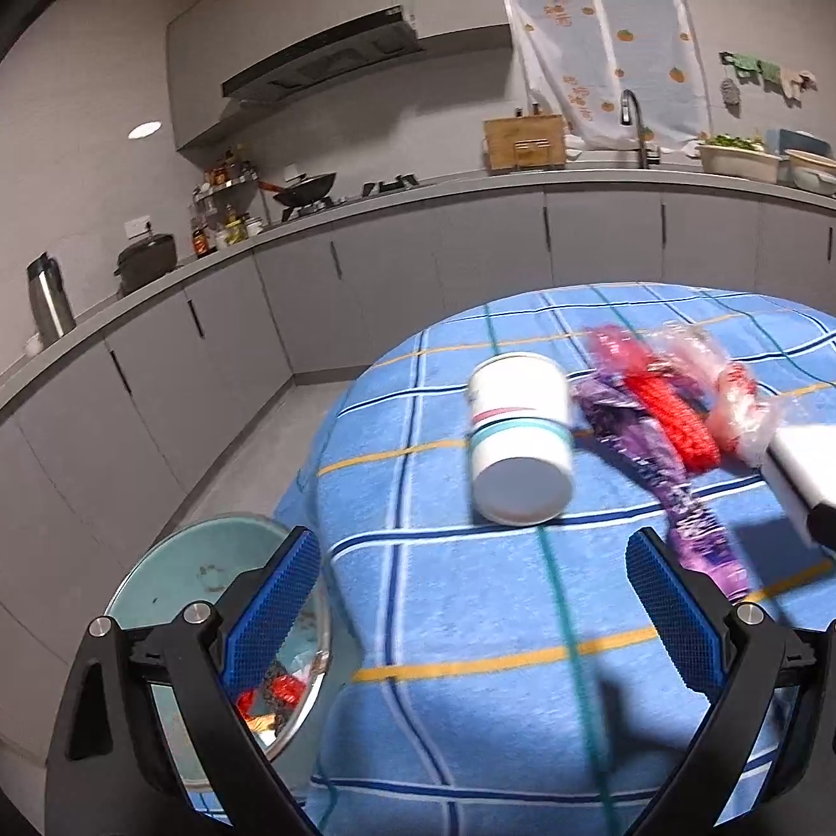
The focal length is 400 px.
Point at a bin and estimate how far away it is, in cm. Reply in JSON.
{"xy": [170, 572], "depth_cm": 25.4}
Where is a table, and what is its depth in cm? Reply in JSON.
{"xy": [471, 643], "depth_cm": 15.3}
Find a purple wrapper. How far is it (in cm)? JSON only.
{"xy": [657, 476], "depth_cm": 21.6}
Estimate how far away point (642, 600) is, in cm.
9.5
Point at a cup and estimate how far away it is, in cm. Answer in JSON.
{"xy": [519, 438], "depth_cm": 19.4}
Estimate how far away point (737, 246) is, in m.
1.161
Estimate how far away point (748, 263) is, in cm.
118.6
